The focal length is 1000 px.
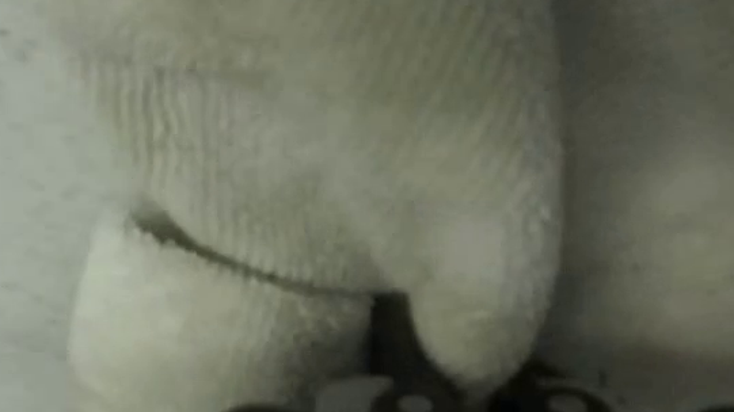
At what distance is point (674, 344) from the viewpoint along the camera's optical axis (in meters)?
0.18

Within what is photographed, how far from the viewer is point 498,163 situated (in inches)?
5.66

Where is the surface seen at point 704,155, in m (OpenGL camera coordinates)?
(0.051, 0.008, -0.162)

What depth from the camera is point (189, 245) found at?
165 millimetres

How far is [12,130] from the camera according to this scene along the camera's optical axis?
0.529ft

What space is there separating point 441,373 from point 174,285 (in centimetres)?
4.7

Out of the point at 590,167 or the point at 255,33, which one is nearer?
the point at 255,33

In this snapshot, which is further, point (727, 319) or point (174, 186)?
point (727, 319)

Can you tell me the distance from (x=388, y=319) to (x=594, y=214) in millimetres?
39

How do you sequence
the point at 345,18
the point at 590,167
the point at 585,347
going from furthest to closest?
1. the point at 585,347
2. the point at 590,167
3. the point at 345,18

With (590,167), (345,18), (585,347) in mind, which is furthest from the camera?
(585,347)

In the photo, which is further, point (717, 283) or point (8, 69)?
point (717, 283)

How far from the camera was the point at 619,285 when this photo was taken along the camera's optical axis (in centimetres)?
17.7

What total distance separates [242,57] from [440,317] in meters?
0.05

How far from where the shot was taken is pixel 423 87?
0.460 feet

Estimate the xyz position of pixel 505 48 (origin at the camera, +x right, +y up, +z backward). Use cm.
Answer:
(1.8, 2.1, -13.8)

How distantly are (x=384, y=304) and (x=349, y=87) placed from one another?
0.132 ft

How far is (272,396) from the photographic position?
160 millimetres

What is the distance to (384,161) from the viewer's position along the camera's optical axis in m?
0.15

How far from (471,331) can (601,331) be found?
4.3cm

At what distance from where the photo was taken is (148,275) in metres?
0.16

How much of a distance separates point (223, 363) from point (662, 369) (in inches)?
3.20

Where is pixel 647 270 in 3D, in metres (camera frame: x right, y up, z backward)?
(0.047, -0.011, -0.175)
